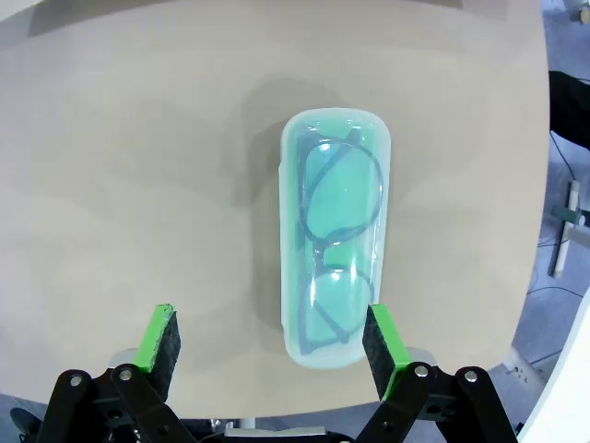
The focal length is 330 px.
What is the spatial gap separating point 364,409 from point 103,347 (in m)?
1.602

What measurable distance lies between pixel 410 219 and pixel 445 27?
0.135 metres

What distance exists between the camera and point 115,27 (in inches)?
6.20

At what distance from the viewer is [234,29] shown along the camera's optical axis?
168 millimetres

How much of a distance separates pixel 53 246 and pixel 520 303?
1.289 ft

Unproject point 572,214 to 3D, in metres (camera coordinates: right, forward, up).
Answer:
(1.271, 1.145, 0.062)

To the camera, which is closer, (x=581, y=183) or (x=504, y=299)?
(x=504, y=299)

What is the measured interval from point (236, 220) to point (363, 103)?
0.346 ft

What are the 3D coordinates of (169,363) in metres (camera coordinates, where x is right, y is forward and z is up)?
(-0.048, 0.113, -0.051)

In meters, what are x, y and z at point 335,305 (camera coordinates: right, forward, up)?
(0.024, 0.195, -0.046)

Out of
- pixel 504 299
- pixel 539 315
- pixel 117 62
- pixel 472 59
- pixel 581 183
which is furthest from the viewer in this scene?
pixel 539 315

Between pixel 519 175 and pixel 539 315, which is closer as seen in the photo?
pixel 519 175

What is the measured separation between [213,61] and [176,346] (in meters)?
0.153

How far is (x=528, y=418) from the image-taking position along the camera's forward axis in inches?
15.29

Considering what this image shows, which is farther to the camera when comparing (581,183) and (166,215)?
(581,183)

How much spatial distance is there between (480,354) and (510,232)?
123mm

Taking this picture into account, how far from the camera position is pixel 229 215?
7.94 inches

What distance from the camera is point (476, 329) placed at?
25.6cm

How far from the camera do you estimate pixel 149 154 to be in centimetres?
18.5

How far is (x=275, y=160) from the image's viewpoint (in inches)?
7.66

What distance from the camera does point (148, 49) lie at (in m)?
0.165

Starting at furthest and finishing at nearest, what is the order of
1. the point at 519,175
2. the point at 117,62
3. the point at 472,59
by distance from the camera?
the point at 519,175 → the point at 472,59 → the point at 117,62

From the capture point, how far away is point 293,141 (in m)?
0.171
